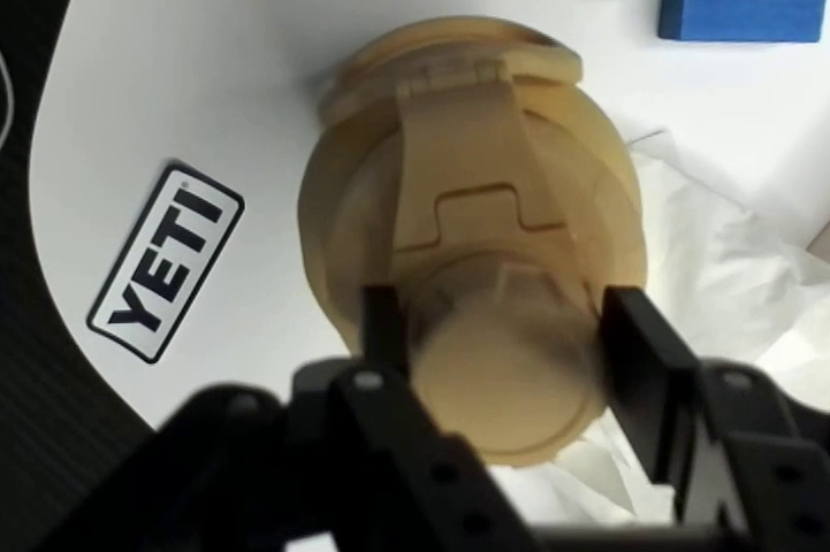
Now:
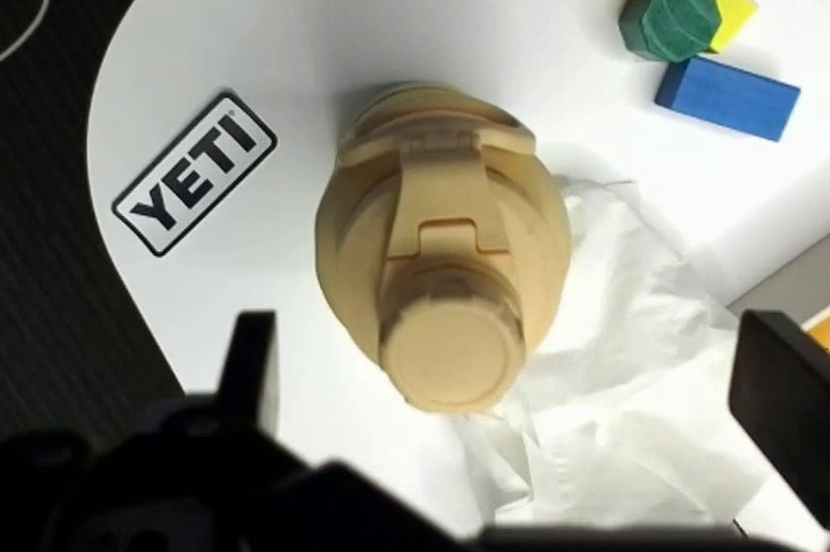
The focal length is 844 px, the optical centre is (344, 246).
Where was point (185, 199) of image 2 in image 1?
[164, 293]
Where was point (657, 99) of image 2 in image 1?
[661, 32]
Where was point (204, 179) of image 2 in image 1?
[177, 266]
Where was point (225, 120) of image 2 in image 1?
[180, 194]
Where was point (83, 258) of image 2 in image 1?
hidden
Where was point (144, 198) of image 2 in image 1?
[119, 304]
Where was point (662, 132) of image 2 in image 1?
[677, 67]
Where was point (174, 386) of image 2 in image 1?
hidden
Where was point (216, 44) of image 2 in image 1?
[145, 114]
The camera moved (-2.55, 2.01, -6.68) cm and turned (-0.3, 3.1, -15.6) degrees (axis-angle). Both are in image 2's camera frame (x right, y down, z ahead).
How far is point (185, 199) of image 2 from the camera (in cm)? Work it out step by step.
In image 1: (164, 293)
Lens distortion: small
With the camera's turn undone = (164, 293) rotated by (0.3, -3.1, 15.6) degrees = (111, 232)
Shift in x = 111 - 185 = -74 px
Pixels from centre = 111 - 344 = -233 px
Depth = (focal length * move right - pixels from centre * move ahead) / shift = (844 * (-2.55) - (-233) * (-6.68)) / (-74) = (-2152.2 - 1556.44) / (-74) = -3708.64 / (-74) = 50.1 cm
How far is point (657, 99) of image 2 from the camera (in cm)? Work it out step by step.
In image 1: (661, 32)
Lens distortion: small
With the camera's turn undone = (661, 32) rotated by (0.3, -3.1, 15.6) degrees = (656, 117)
Shift in y = 117 - 99 = 18 px
Pixels from centre = 117 - 246 = -129 px
Depth = (focal length * move down - pixels from centre * move ahead) / shift = (844 * 2.01 - (-129) * (-6.68)) / 18 = (1696.44 - 861.72) / 18 = 834.72 / 18 = 46.4 cm
